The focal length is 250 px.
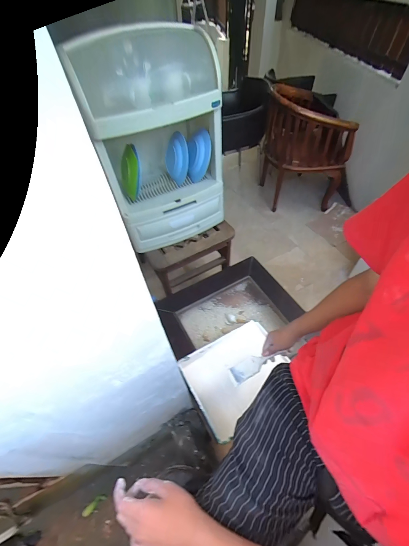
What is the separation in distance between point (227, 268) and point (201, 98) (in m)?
0.713

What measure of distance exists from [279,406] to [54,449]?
549mm

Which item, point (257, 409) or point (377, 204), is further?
point (257, 409)

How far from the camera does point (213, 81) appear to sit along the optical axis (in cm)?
84.4

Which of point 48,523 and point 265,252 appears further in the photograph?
point 265,252

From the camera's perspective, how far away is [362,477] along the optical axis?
0.278 m

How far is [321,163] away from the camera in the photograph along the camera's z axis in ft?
5.579

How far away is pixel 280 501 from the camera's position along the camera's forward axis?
1.196 ft

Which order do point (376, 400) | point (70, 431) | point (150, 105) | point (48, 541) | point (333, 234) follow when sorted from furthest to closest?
point (333, 234)
point (48, 541)
point (150, 105)
point (70, 431)
point (376, 400)

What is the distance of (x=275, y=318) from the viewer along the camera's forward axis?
1.139 m

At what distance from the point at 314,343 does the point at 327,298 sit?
88 millimetres

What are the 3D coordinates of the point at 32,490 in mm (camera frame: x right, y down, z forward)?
(-595, 752, 860)

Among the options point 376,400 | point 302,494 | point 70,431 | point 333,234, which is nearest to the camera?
point 376,400

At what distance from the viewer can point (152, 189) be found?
1109mm

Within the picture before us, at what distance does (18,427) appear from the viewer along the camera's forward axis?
1.440ft

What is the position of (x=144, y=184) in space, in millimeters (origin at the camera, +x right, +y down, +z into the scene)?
(-267, -392, 1097)

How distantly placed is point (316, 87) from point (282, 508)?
287.6 centimetres

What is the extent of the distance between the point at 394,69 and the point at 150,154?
1.631 metres

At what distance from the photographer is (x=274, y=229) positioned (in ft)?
6.171

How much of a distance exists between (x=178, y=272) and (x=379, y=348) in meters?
1.185

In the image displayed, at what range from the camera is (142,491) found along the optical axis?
15.60 inches

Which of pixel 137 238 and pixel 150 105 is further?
pixel 137 238

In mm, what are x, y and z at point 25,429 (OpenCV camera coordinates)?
(-328, 288, 455)
